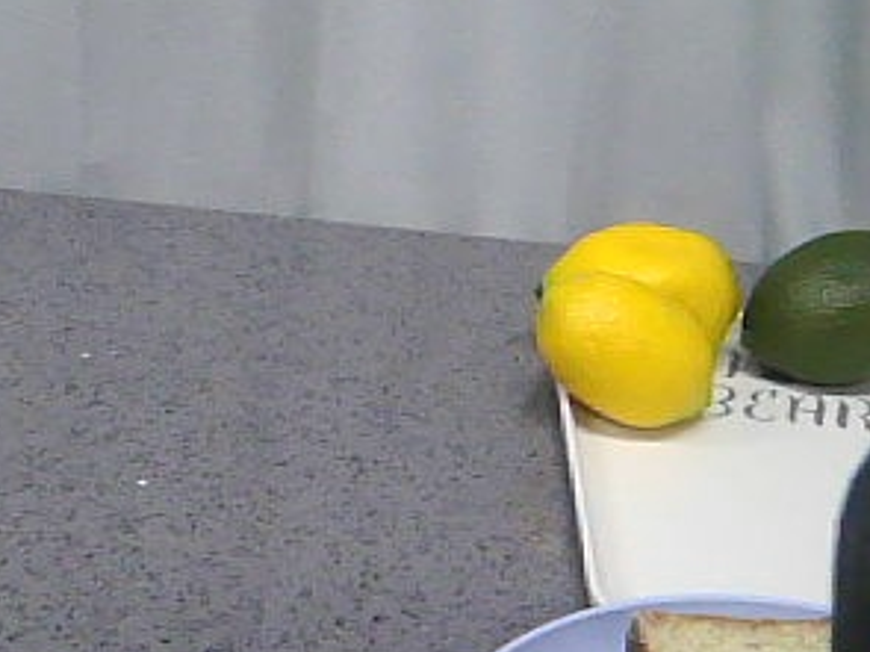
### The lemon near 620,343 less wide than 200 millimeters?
Yes

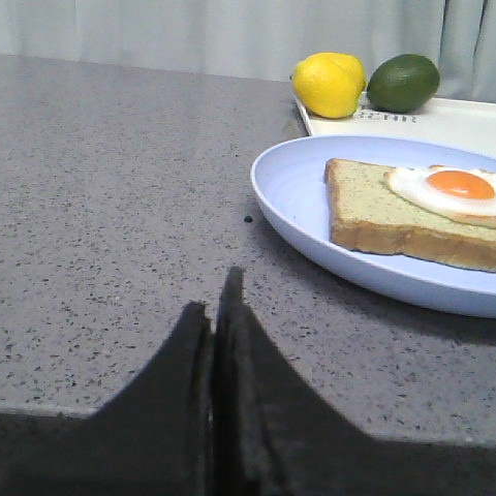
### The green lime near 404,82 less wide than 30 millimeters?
No

